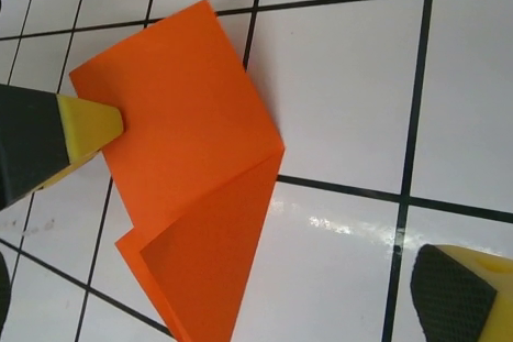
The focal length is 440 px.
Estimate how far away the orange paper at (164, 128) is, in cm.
24.3
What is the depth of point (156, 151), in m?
0.243
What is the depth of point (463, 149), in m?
0.182
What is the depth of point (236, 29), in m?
0.276
